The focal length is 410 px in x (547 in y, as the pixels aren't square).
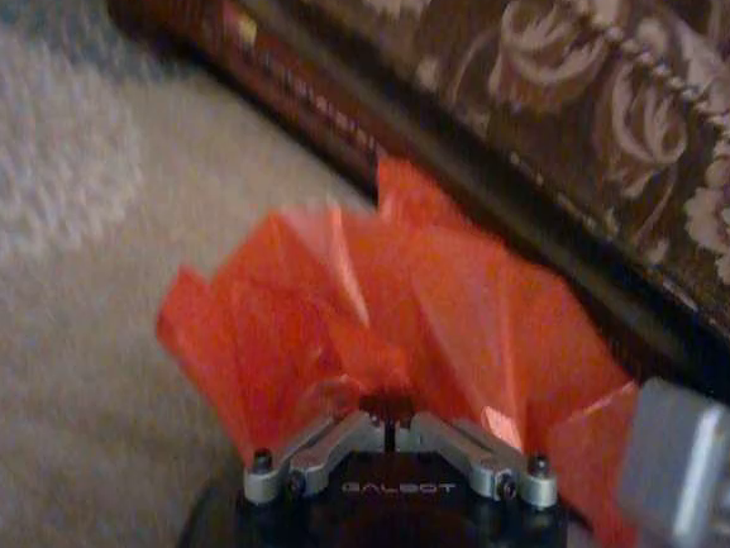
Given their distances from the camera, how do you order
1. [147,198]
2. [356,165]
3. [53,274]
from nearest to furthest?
[53,274], [147,198], [356,165]

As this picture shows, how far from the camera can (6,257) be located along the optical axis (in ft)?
1.50

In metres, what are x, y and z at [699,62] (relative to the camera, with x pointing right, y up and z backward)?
(0.446, 0.212, -0.545)

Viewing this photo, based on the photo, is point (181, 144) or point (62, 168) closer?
point (62, 168)

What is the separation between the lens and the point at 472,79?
550mm

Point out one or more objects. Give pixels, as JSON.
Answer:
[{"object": "garbage bag", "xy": [385, 315]}]

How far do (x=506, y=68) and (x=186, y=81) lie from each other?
557 millimetres

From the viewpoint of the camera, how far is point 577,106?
546 mm

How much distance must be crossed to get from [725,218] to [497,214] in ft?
1.03

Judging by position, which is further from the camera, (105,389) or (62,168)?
(62,168)

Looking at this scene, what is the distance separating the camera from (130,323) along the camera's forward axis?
0.49 metres

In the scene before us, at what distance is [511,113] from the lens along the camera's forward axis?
559 mm

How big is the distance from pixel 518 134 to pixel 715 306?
376mm

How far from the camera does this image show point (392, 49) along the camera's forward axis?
0.55 m

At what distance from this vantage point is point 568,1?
506mm

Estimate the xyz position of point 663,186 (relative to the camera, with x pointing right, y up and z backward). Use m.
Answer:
(0.415, 0.091, -0.569)

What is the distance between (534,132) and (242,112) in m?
0.52

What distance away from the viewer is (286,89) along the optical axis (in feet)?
2.25
